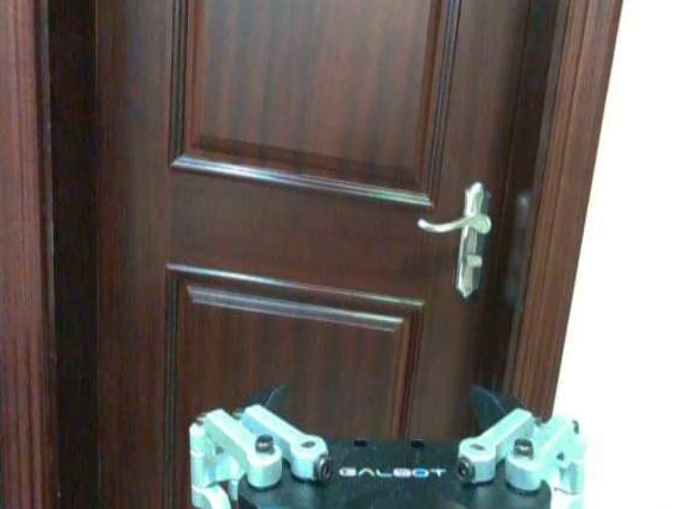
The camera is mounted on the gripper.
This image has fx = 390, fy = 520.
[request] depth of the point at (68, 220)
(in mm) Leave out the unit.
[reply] 620
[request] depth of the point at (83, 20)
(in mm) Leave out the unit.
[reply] 616
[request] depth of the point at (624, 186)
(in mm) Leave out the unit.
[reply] 553
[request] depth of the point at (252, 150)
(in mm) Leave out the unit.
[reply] 664
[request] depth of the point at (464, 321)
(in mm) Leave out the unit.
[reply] 678
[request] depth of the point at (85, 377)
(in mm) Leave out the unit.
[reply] 684
